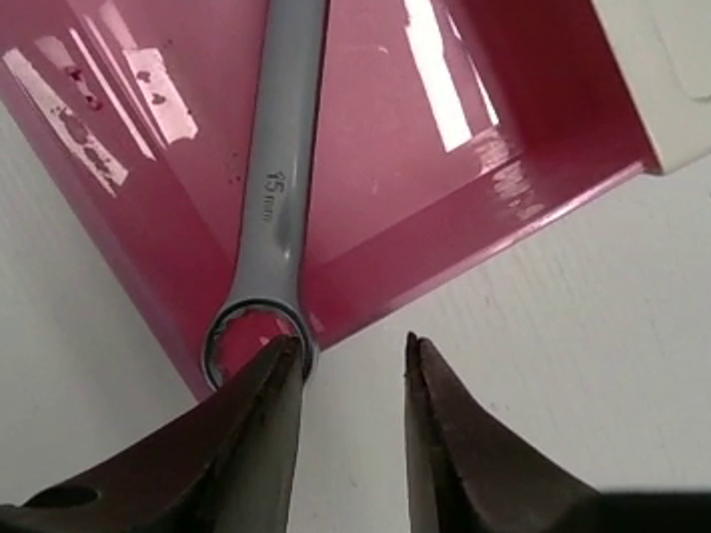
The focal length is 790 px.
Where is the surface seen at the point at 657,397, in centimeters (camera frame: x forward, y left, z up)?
(33.3, -13.1, -5.7)

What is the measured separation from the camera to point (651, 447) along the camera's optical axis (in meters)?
0.338

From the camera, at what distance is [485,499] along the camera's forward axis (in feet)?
0.243

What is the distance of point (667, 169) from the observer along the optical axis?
14.8cm

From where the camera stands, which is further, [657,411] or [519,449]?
[657,411]

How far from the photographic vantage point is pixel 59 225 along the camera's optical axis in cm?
30.4

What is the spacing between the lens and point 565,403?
331 millimetres

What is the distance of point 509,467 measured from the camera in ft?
0.280

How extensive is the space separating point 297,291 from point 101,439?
0.200 metres

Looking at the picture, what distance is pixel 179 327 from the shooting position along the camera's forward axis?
17.3cm

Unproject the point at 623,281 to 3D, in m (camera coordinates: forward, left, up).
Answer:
(0.322, -0.112, -0.006)

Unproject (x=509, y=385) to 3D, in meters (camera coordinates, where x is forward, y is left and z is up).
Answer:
(0.328, -0.065, -0.050)

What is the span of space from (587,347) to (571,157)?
0.149 m

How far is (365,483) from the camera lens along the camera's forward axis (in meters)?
0.333

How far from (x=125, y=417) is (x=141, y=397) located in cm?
1.1

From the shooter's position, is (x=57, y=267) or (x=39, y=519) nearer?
(x=39, y=519)

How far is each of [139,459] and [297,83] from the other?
9.9 cm

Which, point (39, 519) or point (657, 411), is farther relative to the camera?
point (657, 411)

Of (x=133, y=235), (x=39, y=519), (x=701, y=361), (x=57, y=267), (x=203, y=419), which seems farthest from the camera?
(x=701, y=361)

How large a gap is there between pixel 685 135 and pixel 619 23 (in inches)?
0.98

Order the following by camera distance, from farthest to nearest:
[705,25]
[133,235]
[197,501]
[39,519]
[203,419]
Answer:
1. [133,235]
2. [705,25]
3. [203,419]
4. [197,501]
5. [39,519]

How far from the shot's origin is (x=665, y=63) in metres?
0.145

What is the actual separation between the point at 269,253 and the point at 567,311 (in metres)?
0.197
